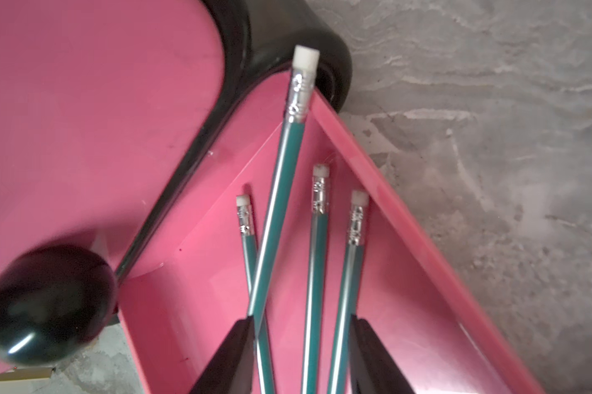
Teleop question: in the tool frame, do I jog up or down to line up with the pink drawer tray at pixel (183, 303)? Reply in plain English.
To aim directly at the pink drawer tray at pixel (183, 303), the end effector must shift, in its own frame, down.

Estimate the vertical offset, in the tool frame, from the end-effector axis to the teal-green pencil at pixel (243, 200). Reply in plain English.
I'd say 0.6 inches up.

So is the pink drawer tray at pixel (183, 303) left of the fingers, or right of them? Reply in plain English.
From what I can see, left.

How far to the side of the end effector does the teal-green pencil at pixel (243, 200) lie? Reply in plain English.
Roughly 1.2 inches left for the teal-green pencil at pixel (243, 200).

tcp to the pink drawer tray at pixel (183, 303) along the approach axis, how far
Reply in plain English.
Something like 2.3 inches.

